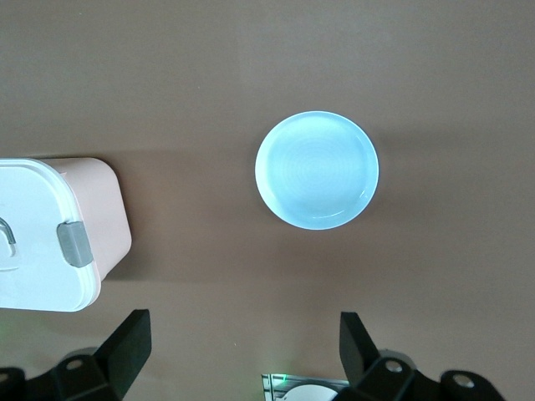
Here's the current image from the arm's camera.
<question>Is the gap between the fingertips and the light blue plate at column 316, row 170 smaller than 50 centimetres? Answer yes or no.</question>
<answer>Yes.</answer>
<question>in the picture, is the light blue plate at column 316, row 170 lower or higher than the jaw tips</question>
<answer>Higher.</answer>
